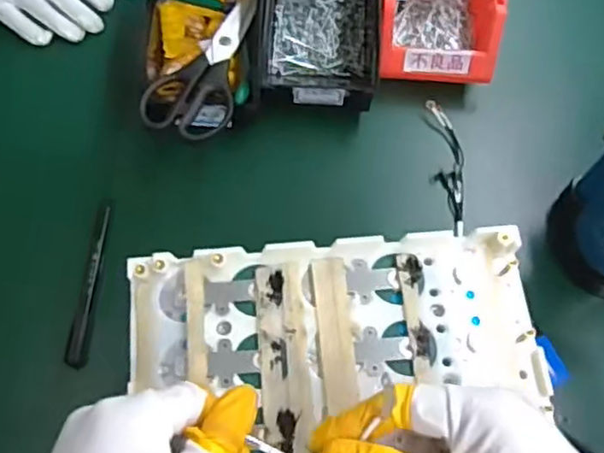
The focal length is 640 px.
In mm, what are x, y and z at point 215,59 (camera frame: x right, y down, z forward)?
(-78, -151, 585)

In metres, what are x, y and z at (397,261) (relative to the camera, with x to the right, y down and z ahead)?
(0.058, 0.021, 0.392)

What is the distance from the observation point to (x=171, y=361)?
1.213 ft

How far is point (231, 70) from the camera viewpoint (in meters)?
0.59

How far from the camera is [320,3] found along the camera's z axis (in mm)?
657

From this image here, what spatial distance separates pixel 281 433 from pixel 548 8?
2.316ft

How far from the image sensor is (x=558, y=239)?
579 mm

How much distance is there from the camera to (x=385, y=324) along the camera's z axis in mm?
380

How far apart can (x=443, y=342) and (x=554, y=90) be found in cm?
60.3

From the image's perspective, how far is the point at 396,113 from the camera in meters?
0.61

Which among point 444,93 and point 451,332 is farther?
point 444,93

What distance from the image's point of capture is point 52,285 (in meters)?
0.68

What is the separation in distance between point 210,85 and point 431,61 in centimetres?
20.7

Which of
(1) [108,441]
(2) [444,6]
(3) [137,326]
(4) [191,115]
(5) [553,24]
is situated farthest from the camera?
(5) [553,24]

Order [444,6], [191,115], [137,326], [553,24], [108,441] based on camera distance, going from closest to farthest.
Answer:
[108,441]
[137,326]
[191,115]
[444,6]
[553,24]

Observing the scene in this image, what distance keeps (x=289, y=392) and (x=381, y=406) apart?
3.00 inches

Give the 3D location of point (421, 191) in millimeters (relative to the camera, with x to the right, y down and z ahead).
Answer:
(110, -32, 599)

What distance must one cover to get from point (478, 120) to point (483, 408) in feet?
2.39

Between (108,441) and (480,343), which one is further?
(480,343)

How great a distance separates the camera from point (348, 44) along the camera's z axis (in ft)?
2.10

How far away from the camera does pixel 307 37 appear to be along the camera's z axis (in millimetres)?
646

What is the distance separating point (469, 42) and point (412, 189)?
6.44 inches
